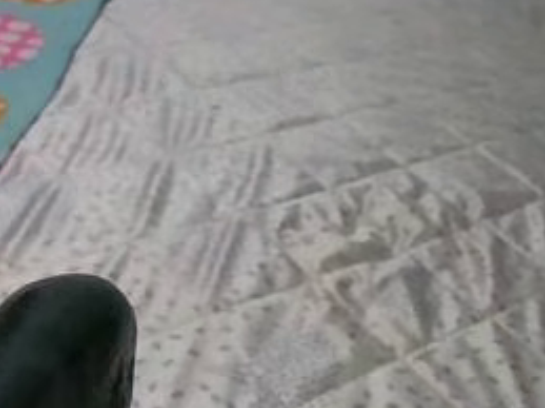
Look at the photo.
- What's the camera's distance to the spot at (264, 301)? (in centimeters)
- around 61.0 cm
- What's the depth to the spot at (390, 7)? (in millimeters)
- around 1125 mm
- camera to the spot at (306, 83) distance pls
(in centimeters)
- around 90.5 cm
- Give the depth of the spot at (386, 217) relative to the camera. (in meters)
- around 0.722 m
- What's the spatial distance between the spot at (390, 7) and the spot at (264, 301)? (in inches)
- around 24.8 in
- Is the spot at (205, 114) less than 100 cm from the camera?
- yes
